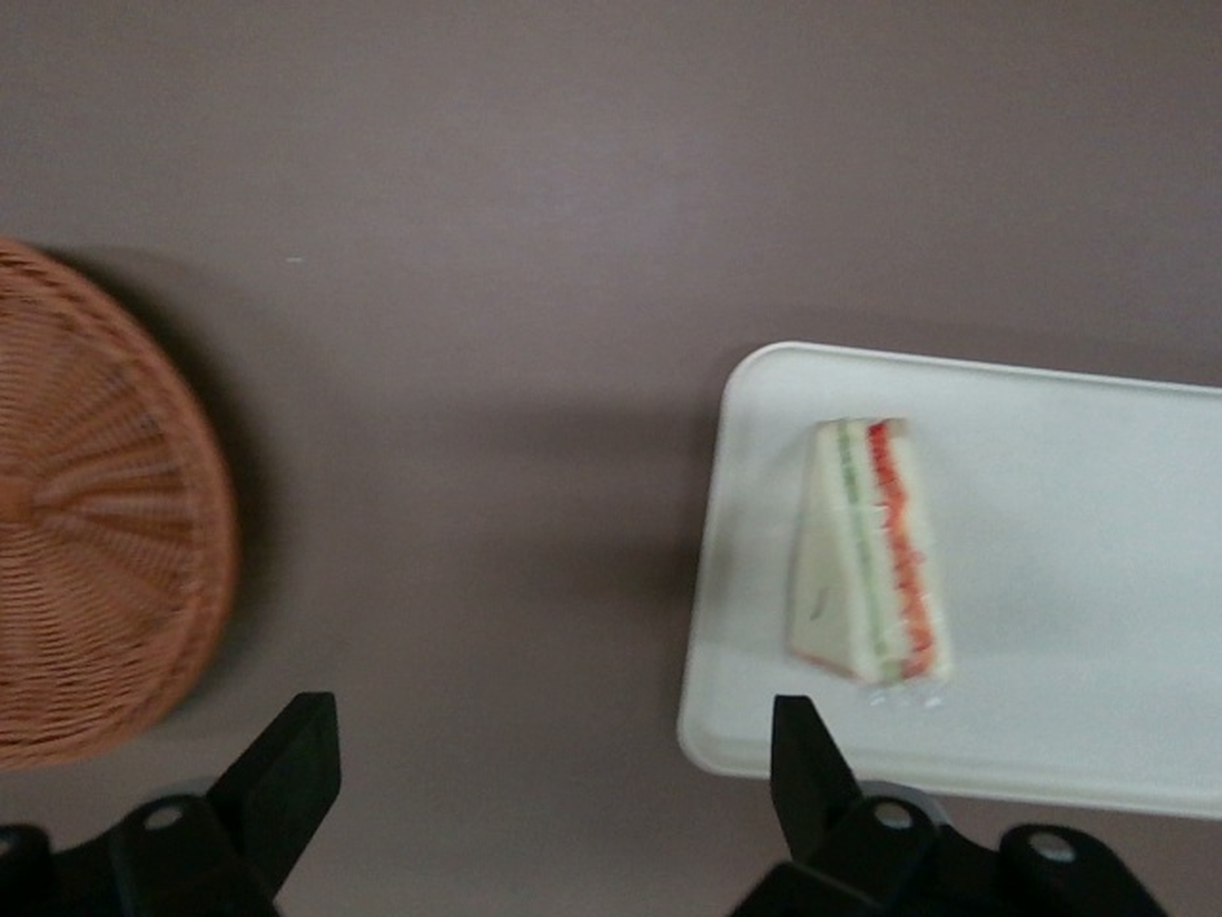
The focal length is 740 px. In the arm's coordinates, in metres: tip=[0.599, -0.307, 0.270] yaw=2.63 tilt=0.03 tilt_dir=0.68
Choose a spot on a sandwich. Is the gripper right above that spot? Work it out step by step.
Sandwich: at (877, 553)
Going straight down, the gripper lands at: (597, 468)
Error right in the image ≈ 0.139 m
Error up in the image ≈ -0.032 m
Image right, in the arm's axes = (cos(yaw), sin(yaw)) = (cos(2.63), sin(2.63)) = (-0.872, 0.490)
Image up, in the arm's axes = (-sin(yaw), cos(yaw)) = (-0.490, -0.872)
Move = error right × image right + error up × image up = 0.139 × (-0.872, 0.490) + (-0.032) × (-0.490, -0.872) = (-0.106, 0.096) m
New position = tip + move = (0.599, -0.307) + (-0.106, 0.096) = (0.493, -0.211) m
Length of the move = √((-0.106)² + 0.096²) = 0.143 m
Lined up (within 0.02 m)? 0.143 ≥ 0.02, so no
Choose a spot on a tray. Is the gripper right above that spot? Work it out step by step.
Tray: at (1089, 631)
Going straight down, the gripper lands at: (597, 468)
Error right in the image ≈ 0.293 m
Error up in the image ≈ -0.105 m
Image right, in the arm's axes = (cos(yaw), sin(yaw)) = (cos(2.63), sin(2.63)) = (-0.872, 0.490)
Image up, in the arm's axes = (-sin(yaw), cos(yaw)) = (-0.490, -0.872)
Move = error right × image right + error up × image up = 0.293 × (-0.872, 0.490) + (-0.105) × (-0.490, -0.872) = (-0.204, 0.235) m
New position = tip + move = (0.599, -0.307) + (-0.204, 0.235) = (0.395, -0.072) m
Length of the move = √((-0.204)² + 0.235²) = 0.311 m
Lined up (within 0.02 m)? 0.311 ≥ 0.02, so no
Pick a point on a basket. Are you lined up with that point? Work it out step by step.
Basket: at (98, 516)
Going straight down, the gripper lands at: (597, 468)
Error right in the image ≈ -0.284 m
Error up in the image ≈ -0.022 m
Image right, in the arm's axes = (cos(yaw), sin(yaw)) = (cos(2.63), sin(2.63)) = (-0.872, 0.490)
Image up, in the arm's axes = (-sin(yaw), cos(yaw)) = (-0.490, -0.872)
Move = error right × image right + error up × image up = -0.284 × (-0.872, 0.490) + (-0.022) × (-0.490, -0.872) = (0.258, -0.120) m
New position = tip + move = (0.599, -0.307) + (0.258, -0.120) = (0.857, -0.427) m
Length of the move = √(0.258² + (-0.120)²) = 0.285 m
Lined up (within 0.02 m)? 0.285 ≥ 0.02, so no
